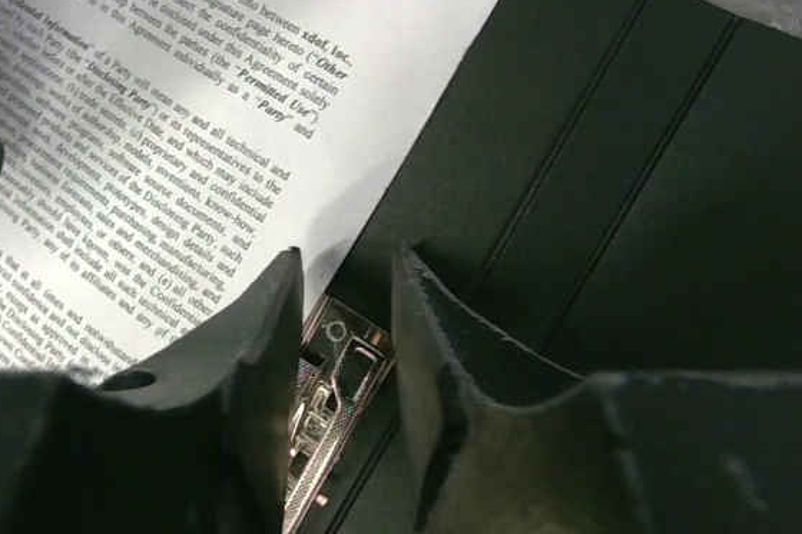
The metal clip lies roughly 3cm from the fingertips.
